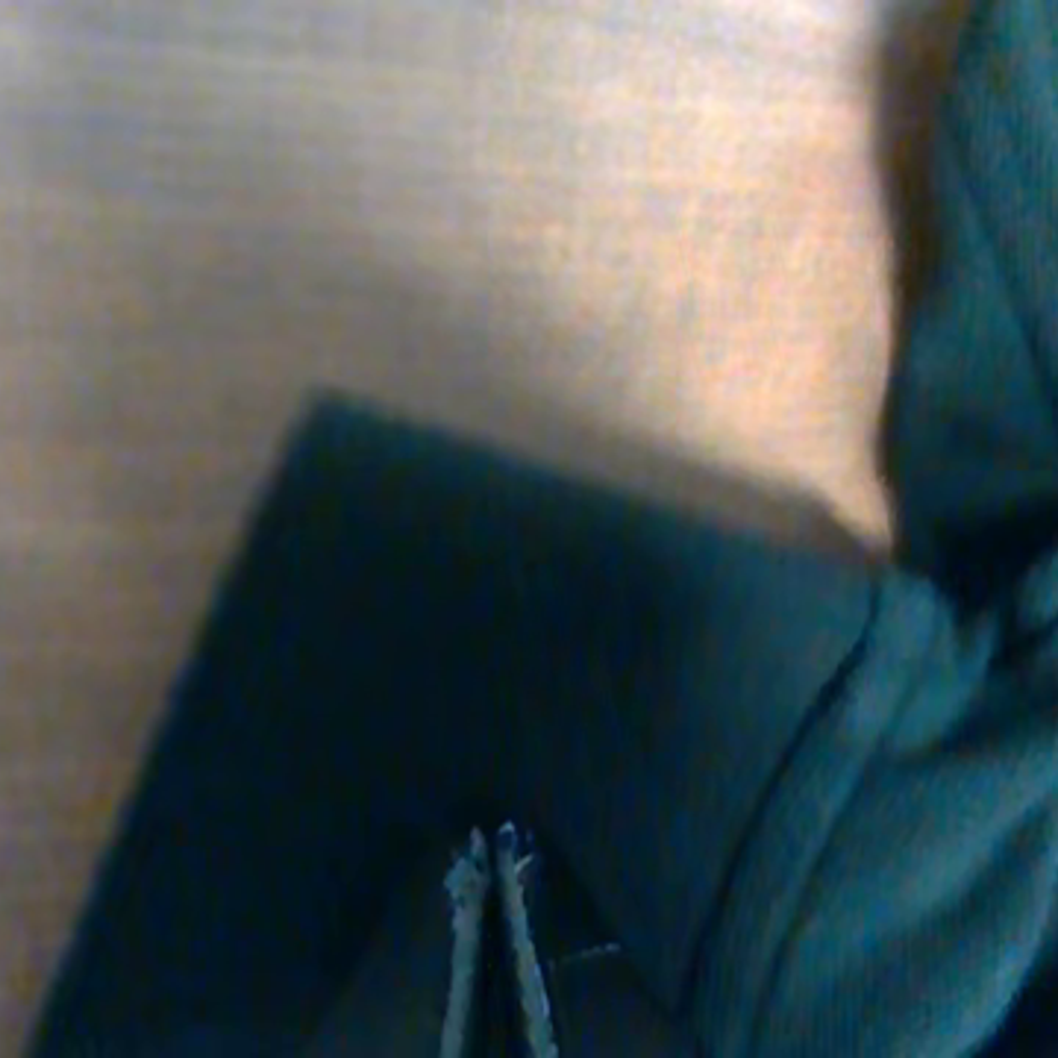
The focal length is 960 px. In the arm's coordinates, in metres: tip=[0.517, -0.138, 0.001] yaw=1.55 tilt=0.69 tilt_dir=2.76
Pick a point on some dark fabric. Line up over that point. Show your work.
Dark fabric: pixel (980, 797)
Where the gripper would land: (460, 854)
Gap right in the picture ~ 0.068 m
Gap up in the picture ~ 0.005 m
Picture right, in the arm's axes = (cos(yaw), sin(yaw)) = (cos(1.55), sin(1.55)) = (0.021, 1.000)
Picture up, in the arm's axes = (-sin(yaw), cos(yaw)) = (-1.000, 0.021)
Move = gap right * picture right + gap up * picture up = 0.068 * (0.021, 1.000) + 0.005 * (-1.000, 0.021) = (-0.004, 0.068) m
Goal = tip + move = (0.517, -0.138) + (-0.004, 0.068) = (0.513, -0.070) m
Distance to move = sqrt((-0.004)**2 + 0.068**2) = 0.068 m
Lined up already (within 0.02 m)? 0.068 >= 0.02, so no
